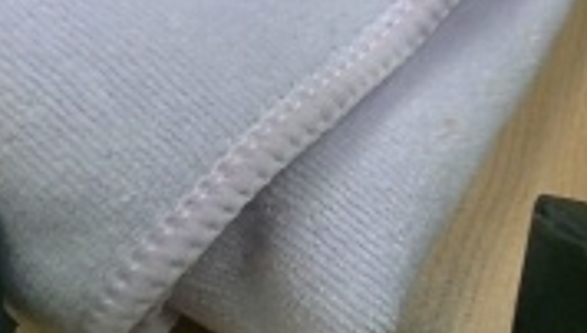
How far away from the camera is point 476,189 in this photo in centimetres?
13.7

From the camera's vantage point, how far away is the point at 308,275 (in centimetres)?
8.7

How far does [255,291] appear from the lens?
8.8 centimetres

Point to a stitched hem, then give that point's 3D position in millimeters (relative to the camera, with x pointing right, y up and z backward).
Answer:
[285,136], at (-1, 3, -87)

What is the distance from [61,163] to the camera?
0.281 feet

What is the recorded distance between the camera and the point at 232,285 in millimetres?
89

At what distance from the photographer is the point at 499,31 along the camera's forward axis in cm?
12.1

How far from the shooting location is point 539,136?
14.7 centimetres

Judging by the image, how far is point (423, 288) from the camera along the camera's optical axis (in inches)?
4.88

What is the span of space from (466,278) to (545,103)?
45mm

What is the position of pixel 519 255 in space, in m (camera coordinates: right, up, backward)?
(0.040, -0.016, -0.131)

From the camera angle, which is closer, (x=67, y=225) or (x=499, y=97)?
(x=67, y=225)

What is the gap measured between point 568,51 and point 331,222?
0.094m

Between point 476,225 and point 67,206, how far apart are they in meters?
0.077

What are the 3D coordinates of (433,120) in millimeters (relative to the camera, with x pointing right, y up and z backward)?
(19, 6, -103)
